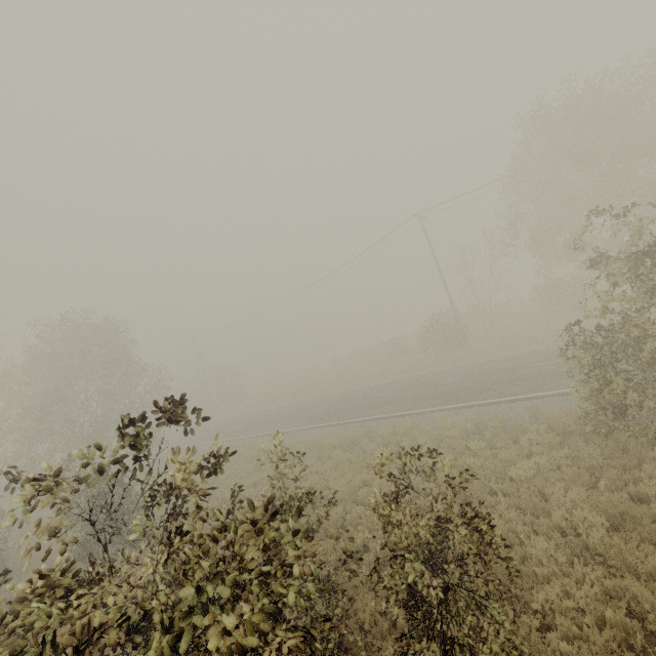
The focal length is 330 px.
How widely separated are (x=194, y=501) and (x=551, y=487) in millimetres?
8860

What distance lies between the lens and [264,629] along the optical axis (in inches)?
79.1

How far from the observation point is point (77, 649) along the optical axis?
188cm

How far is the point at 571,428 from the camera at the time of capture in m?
10.4

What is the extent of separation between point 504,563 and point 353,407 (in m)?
18.6

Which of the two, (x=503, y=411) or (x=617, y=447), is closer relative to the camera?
(x=617, y=447)

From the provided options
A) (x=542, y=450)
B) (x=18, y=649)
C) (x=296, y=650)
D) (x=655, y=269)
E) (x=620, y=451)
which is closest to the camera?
(x=296, y=650)

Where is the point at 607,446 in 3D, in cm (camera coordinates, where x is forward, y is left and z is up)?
(891, -759, -322)

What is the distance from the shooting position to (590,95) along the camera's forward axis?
1984 centimetres

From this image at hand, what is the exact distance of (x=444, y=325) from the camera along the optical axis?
92.3 ft

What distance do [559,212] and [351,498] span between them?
24635 millimetres

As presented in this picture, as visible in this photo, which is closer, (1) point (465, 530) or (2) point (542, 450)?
(1) point (465, 530)

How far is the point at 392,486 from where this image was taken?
1059cm

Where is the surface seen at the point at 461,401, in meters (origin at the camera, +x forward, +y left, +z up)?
(16.11, -6.57, -3.60)

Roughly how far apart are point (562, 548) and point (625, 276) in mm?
6507

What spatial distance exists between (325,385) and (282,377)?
753 inches

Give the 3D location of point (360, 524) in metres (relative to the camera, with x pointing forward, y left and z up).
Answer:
(10.20, -1.00, -6.11)

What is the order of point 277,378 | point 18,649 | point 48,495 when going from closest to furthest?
1. point 48,495
2. point 18,649
3. point 277,378

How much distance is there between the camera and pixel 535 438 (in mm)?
10336

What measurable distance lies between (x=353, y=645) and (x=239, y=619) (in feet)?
18.9

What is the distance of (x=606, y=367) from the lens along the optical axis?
8.88 meters

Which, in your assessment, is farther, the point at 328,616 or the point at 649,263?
the point at 649,263
